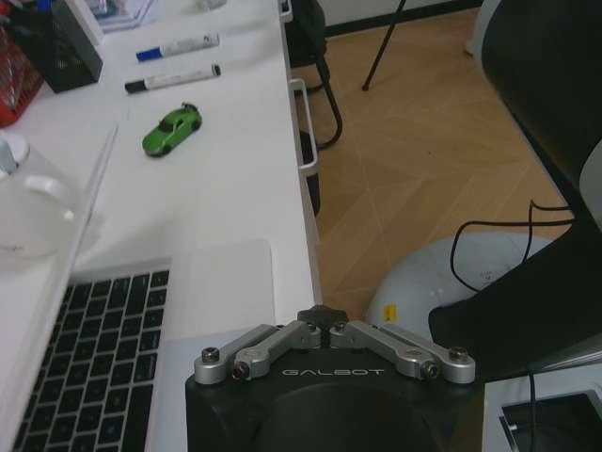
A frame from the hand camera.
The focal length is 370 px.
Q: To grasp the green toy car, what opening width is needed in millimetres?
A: Probably around 37mm.
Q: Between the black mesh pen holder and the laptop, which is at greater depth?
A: My answer is the black mesh pen holder.
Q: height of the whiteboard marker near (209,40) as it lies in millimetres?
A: Its top is 18mm up.
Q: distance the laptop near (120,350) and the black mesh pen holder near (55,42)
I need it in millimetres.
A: Around 493mm, point to point.
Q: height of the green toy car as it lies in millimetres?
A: I'd say 25mm.
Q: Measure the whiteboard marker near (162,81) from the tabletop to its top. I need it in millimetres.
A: It stands 16mm high.
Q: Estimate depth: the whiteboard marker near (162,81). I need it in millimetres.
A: 540mm, roughly.
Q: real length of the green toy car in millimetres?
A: Roughly 82mm.
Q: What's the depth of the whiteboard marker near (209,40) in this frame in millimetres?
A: That's 588mm.
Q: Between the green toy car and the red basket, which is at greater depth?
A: The red basket is farther.
